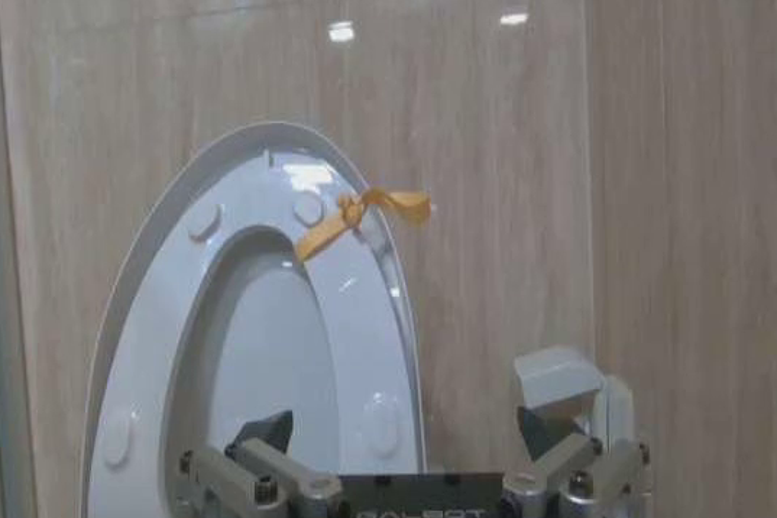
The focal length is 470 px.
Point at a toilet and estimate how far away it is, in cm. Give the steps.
Location: (226, 334)
Endpoints: (90, 383), (416, 355)
Size in the image = √((416 - 90)² + (383 - 355)²) = 327 px
Physical size ≈ 36.2 cm
Distance = focal length × physical size / size in the image = 470 × 36.2 / 327 = 52.0 cm
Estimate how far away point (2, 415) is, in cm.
85.4
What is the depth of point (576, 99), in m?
0.773
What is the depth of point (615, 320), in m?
0.688
